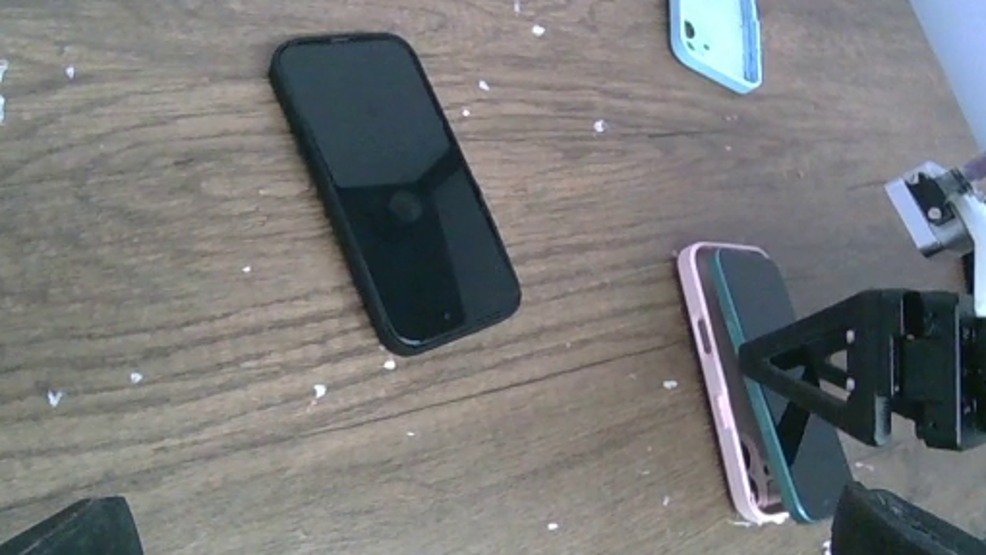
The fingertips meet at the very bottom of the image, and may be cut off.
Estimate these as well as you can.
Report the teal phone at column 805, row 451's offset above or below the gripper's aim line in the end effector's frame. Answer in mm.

178 down

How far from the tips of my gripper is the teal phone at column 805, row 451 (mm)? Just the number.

341

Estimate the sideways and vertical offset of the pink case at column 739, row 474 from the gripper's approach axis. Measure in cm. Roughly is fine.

13 to the right, then 19 down

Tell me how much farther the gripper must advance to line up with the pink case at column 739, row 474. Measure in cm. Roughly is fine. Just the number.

23

